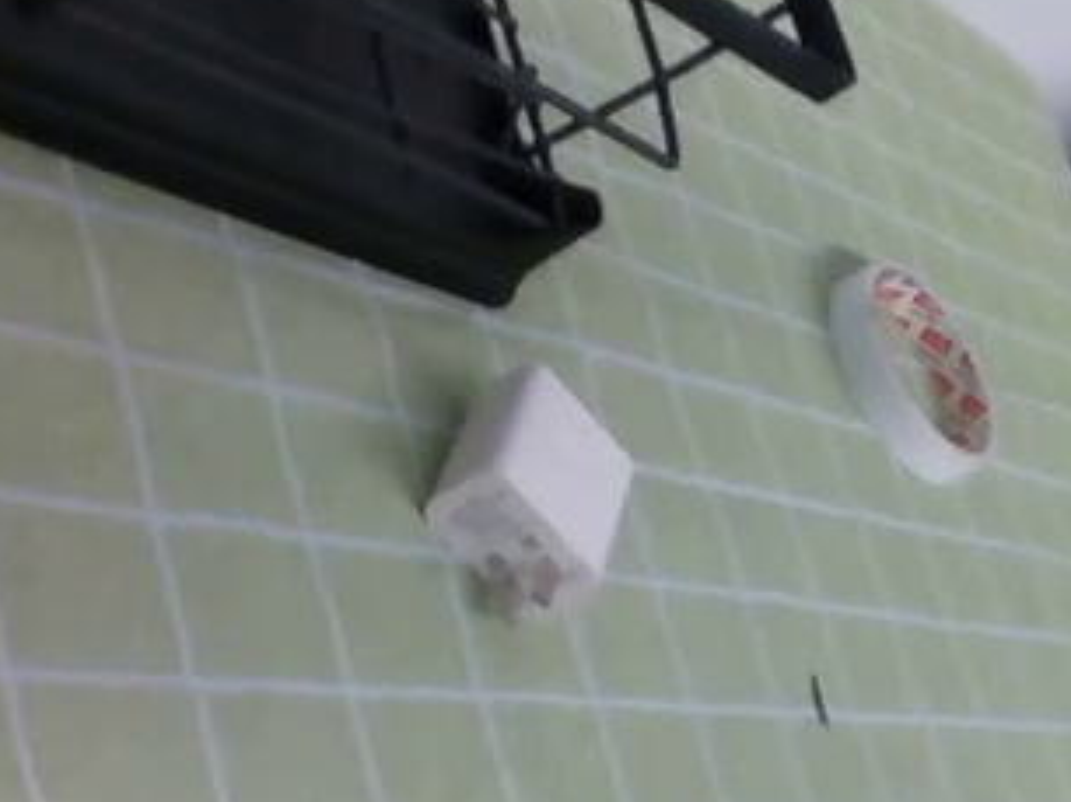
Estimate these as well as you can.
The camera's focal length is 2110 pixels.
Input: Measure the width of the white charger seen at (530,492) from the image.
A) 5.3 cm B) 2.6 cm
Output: A)
